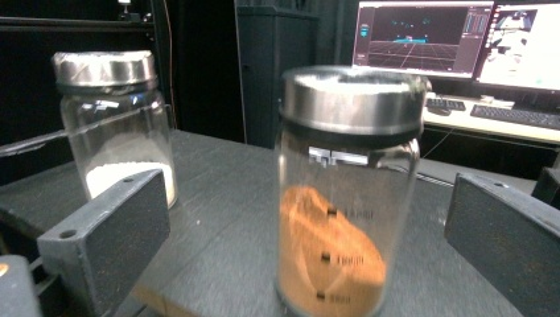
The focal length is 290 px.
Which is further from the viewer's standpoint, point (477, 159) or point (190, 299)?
point (477, 159)

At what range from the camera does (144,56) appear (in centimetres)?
17.8

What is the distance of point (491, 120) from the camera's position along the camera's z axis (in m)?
1.26

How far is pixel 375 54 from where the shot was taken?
173.7 cm

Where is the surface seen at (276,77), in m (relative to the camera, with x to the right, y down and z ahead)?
(-0.017, -0.432, 1.531)

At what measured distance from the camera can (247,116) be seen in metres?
1.66

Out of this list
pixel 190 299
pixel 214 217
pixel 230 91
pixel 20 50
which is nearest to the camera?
pixel 190 299

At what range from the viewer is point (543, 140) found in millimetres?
1102

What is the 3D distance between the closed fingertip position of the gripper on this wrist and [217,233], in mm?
101

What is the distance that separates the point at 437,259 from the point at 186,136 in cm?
29.8

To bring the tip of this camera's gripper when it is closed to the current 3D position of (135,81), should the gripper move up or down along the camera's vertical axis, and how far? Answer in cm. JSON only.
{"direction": "up", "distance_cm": 5.3}

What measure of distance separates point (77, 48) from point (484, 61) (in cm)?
189.6

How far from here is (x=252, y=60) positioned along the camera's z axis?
152.2 centimetres

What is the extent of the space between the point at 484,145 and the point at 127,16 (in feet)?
6.45

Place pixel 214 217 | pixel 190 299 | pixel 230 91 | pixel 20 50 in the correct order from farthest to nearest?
pixel 230 91, pixel 20 50, pixel 214 217, pixel 190 299

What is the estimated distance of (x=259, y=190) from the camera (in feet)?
0.79

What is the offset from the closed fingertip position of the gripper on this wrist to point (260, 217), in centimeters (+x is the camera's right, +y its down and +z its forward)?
(-2.2, 3.5, 9.3)

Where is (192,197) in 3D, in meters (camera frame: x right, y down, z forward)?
(-0.070, 0.031, 0.230)

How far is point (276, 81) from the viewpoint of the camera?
154.3 centimetres

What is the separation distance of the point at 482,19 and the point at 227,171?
5.822 ft

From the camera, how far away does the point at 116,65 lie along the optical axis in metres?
0.16

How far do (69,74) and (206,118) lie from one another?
1.27 metres

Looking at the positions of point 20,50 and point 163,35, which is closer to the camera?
point 20,50

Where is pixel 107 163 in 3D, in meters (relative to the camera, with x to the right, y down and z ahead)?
(-0.108, 0.003, 0.179)

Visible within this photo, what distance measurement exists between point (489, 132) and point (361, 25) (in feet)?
3.12

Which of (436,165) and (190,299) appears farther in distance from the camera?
(436,165)

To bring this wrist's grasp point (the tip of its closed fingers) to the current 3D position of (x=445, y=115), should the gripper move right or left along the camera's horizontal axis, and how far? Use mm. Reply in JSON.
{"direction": "right", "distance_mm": 775}
